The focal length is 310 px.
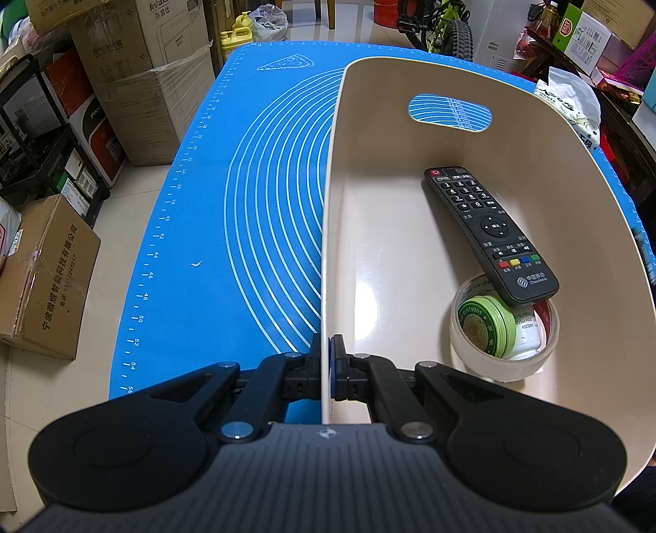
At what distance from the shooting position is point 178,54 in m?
0.658

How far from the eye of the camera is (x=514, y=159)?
0.250 meters

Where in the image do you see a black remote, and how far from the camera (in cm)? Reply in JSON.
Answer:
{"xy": [487, 229], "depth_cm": 22.2}

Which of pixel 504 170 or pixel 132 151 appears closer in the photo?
pixel 504 170

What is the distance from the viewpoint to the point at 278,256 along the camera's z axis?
24.4cm

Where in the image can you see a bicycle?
(443,24)

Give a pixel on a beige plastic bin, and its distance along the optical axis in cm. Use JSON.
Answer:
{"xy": [410, 254], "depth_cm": 24.8}

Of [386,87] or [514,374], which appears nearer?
[514,374]

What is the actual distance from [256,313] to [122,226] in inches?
33.07

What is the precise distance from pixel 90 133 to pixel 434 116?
3.201ft

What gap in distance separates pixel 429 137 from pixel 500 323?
0.177 meters

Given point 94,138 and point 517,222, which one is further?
point 94,138

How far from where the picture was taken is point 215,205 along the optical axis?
26.6 cm

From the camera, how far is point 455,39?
0.499m

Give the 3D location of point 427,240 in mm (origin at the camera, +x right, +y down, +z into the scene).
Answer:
(83, -24, 255)

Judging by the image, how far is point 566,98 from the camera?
0.331 m

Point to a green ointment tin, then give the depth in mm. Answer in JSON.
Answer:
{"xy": [485, 325], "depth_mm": 185}

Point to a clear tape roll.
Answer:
[506, 370]

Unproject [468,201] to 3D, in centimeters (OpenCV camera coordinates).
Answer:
(11.9, -5.8, 24.3)

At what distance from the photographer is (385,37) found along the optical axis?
5.126 feet

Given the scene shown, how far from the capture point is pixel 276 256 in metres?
0.244

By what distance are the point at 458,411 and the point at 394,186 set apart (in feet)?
0.811

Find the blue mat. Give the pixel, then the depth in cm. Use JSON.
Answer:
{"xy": [230, 213], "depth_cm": 26.2}
